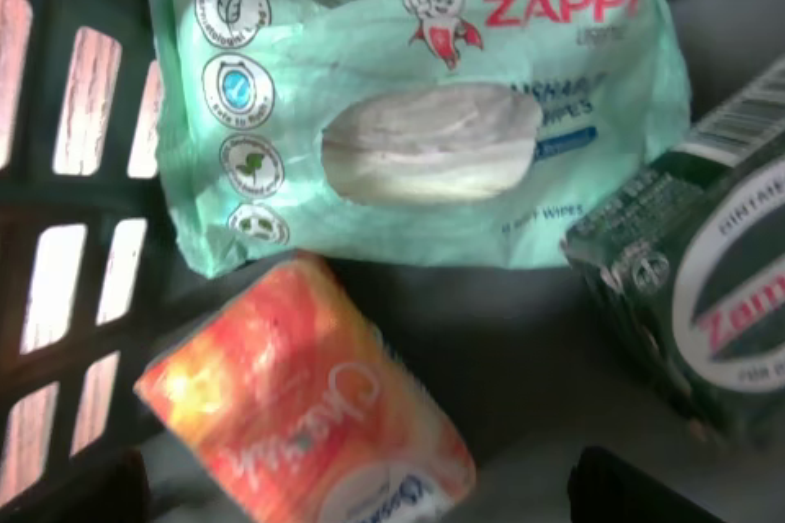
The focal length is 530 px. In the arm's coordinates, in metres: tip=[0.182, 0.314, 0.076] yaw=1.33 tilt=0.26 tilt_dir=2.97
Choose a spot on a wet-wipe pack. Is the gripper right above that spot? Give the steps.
Wet-wipe pack: at (511, 95)
Going straight down, the gripper lands at: (352, 407)
Error right in the picture ≈ 0.030 m
Error up in the picture ≈ 0.069 m
Picture right, in the arm's axes = (cos(yaw), sin(yaw)) = (cos(1.33), sin(1.33)) = (0.238, 0.971)
Picture up, in the arm's axes = (-sin(yaw), cos(yaw)) = (-0.971, 0.238)
Move = error right × picture right + error up × picture up = 0.030 × (0.238, 0.971) + 0.069 × (-0.971, 0.238) = (-0.060, 0.046) m
Target = tip + move = (0.182, 0.314) + (-0.060, 0.046) = (0.122, 0.360) m
Length of the move = √((-0.060)² + 0.046²) = 0.076 m
Lined up (within 0.02 m)? 0.076 ≥ 0.02, so no
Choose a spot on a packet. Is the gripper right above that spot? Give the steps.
Packet: at (319, 435)
Going straight down, the gripper lands at: (352, 407)
Error right in the picture ≈ -0.008 m
Error up in the picture ≈ -0.007 m
Picture right, in the arm's axes = (cos(yaw), sin(yaw)) = (cos(1.33), sin(1.33)) = (0.238, 0.971)
Picture up, in the arm's axes = (-sin(yaw), cos(yaw)) = (-0.971, 0.238)
Move = error right × picture right + error up × picture up = -0.008 × (0.238, 0.971) + (-0.007) × (-0.971, 0.238) = (0.005, -0.009) m
Target = tip + move = (0.182, 0.314) + (0.005, -0.009) = (0.187, 0.305) m
Length of the move = √(0.005² + (-0.009)²) = 0.010 m
Lined up (within 0.02 m)? 0.010 < 0.02, so yes
